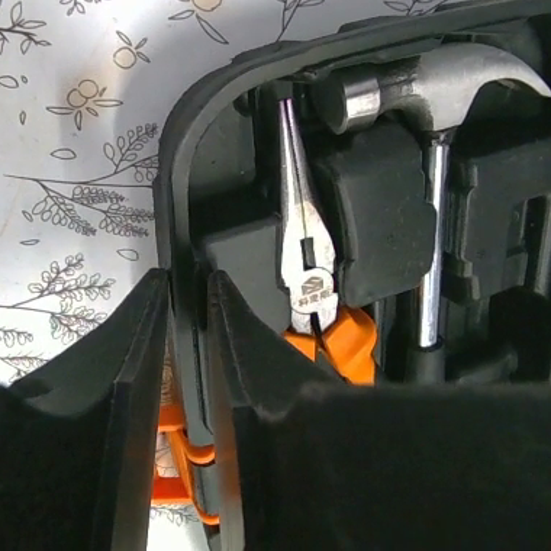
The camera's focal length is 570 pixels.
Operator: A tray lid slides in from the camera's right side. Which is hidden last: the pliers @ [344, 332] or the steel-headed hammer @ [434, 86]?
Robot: the pliers
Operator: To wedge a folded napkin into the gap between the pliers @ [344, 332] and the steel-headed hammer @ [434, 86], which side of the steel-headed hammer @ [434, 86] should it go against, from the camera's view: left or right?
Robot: left
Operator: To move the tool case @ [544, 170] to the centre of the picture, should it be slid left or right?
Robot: left
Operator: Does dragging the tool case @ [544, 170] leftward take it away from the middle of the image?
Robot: no
